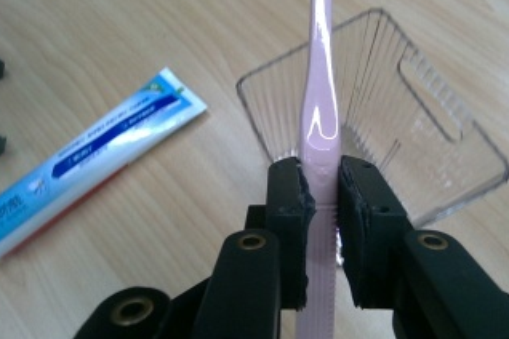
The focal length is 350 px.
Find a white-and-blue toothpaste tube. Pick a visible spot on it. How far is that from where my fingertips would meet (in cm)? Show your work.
Where the fingertips would meet: pixel (316, 186), depth ≈ 11.2 cm
White-and-blue toothpaste tube: pixel (164, 106), depth ≈ 28.6 cm
Ahead = object depth - fingertip depth = 28.6 - 11.2 = 17.4 cm
Right of the fingertips ≈ -11.2 cm
Down from the fingertips ≈ -5.6 cm
Total distance = √(ahead² + right² + down²) = √(17.4² + (-11.2)² + (-5.6)²) = 21.4 cm
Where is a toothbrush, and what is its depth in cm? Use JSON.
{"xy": [319, 122], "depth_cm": 9.5}
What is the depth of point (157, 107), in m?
0.283
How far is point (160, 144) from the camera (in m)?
0.291
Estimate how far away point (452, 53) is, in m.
0.313
